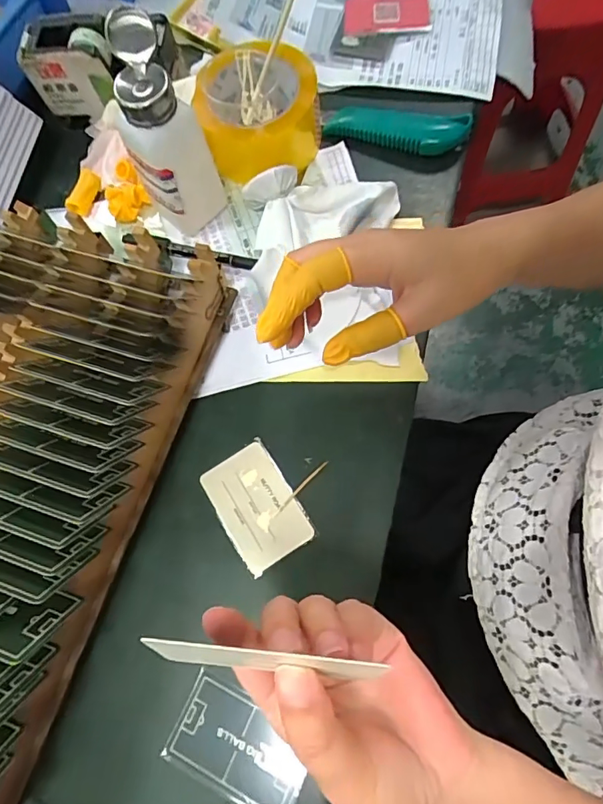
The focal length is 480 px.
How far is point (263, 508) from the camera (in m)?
0.359
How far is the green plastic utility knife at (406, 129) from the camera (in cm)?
44.6
